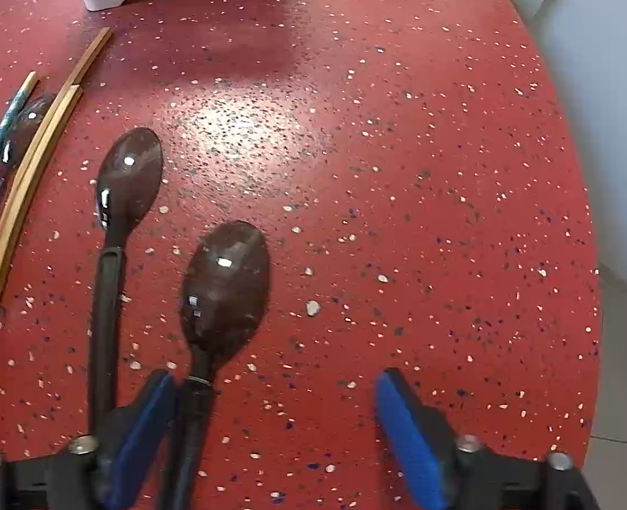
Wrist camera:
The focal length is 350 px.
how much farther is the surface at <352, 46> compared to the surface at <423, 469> Approximately 10.1 centimeters.
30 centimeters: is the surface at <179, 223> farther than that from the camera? Nope.
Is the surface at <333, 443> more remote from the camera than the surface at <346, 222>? Nope.
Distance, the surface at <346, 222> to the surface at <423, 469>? Approximately 9.4 centimeters.
